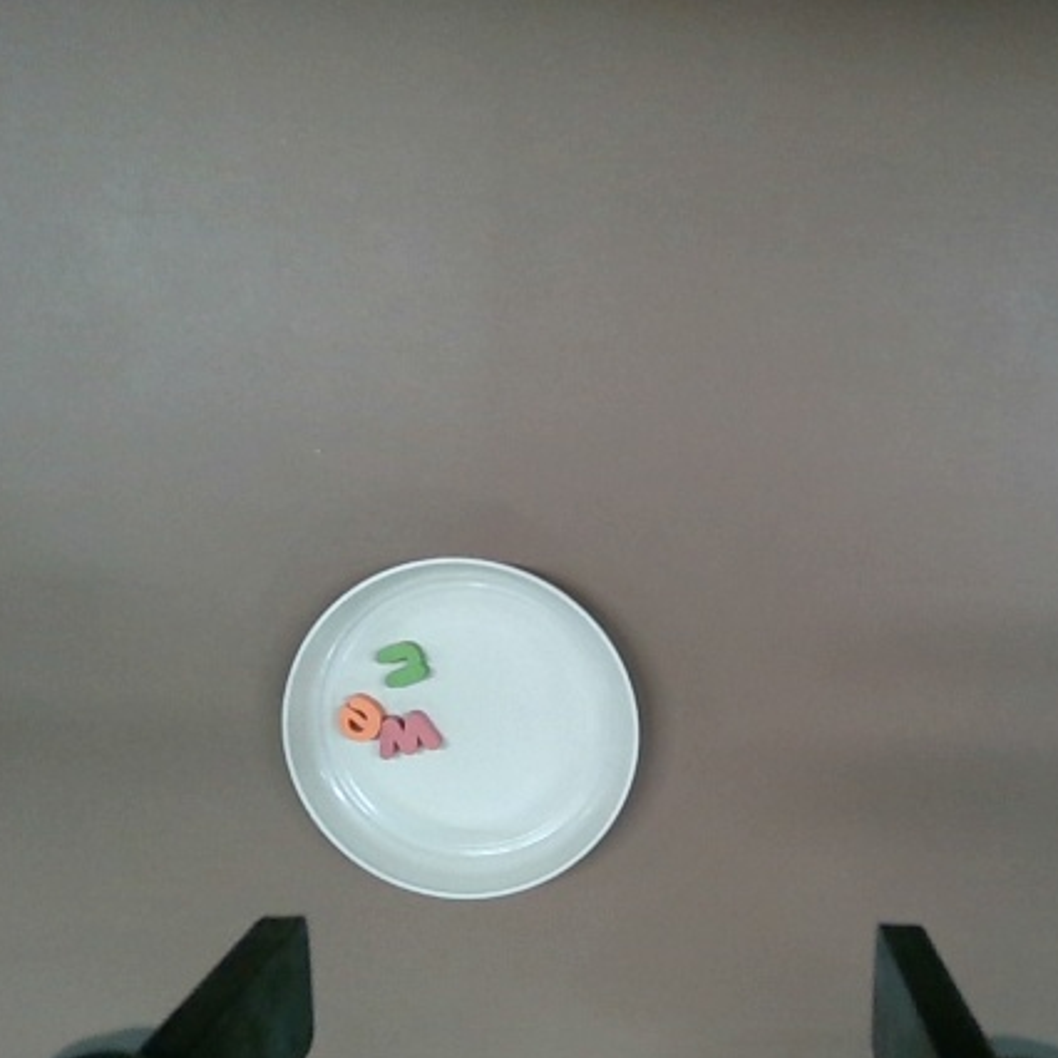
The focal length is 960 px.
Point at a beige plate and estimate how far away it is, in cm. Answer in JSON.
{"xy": [520, 793], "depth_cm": 56.1}
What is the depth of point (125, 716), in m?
0.557
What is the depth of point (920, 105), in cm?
50.0
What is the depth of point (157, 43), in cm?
49.2
